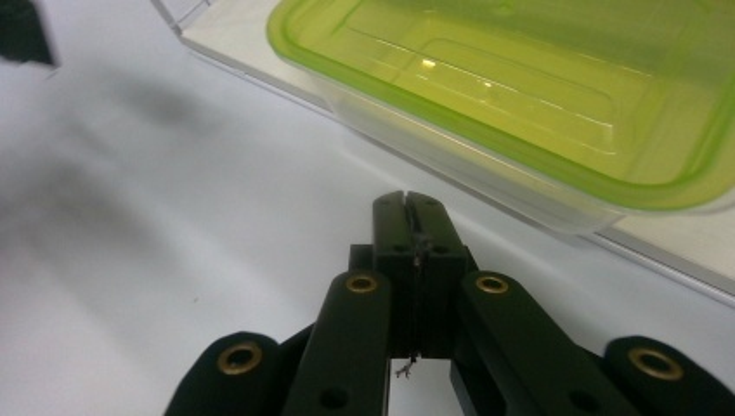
Please determine how far apart the surface at (x=418, y=160) and the surface at (x=401, y=130) are. Answer: 0.017 metres
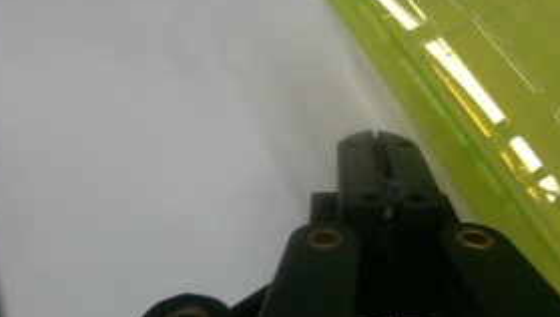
Please determine how far apart the surface at (x=400, y=175) and the surface at (x=9, y=215) are. Answer: 0.115 metres
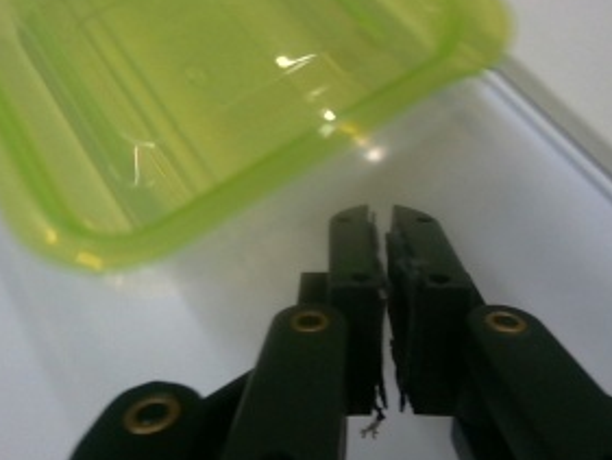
Please determine how far apart the surface at (x=360, y=273) and the surface at (x=578, y=42) are. Answer: 0.125 metres
